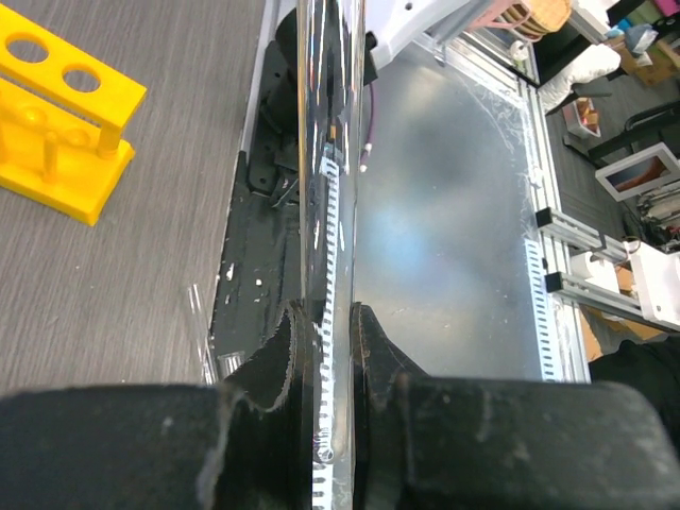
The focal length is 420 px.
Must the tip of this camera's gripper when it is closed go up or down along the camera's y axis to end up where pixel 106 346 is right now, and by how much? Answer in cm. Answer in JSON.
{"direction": "down", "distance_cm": 4.9}

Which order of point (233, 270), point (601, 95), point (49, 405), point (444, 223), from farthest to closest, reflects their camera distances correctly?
1. point (601, 95)
2. point (444, 223)
3. point (233, 270)
4. point (49, 405)

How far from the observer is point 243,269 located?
1.276 ft

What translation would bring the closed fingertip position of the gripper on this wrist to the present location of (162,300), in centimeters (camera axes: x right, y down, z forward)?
(-14.3, 1.7, 19.1)

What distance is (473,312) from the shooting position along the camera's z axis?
1.786 feet

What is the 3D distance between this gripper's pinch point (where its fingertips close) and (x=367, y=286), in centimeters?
31.5

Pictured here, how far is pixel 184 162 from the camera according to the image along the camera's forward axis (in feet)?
1.27

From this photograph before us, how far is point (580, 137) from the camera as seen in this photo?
3130 mm

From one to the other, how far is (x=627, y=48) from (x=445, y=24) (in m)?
3.06

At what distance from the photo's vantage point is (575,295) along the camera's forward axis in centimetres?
66.1

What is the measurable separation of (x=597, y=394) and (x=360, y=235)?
1.462 ft

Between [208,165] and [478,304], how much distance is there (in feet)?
1.24

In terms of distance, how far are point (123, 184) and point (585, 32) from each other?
1284 millimetres

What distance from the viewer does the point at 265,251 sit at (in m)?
0.41

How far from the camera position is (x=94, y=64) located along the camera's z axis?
10.73 inches

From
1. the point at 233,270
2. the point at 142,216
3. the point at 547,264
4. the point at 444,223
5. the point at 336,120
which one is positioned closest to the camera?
the point at 336,120

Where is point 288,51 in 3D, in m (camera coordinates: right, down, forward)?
(-0.045, -0.175, 0.353)

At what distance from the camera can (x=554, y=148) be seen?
2.84 m

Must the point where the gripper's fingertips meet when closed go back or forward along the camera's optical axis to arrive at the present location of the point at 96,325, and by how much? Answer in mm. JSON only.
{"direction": "forward", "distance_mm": 160}

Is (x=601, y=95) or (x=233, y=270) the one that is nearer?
(x=233, y=270)

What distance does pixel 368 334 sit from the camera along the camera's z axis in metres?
0.11

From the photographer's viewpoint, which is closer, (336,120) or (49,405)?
(49,405)

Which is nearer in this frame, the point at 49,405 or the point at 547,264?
the point at 49,405

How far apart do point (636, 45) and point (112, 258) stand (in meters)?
3.61

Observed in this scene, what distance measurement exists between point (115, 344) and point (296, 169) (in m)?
0.24

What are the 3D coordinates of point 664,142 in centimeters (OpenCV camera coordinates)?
(246.9, -87.3, 314.7)

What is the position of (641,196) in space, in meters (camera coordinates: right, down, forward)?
(2.375, -0.485, 3.263)
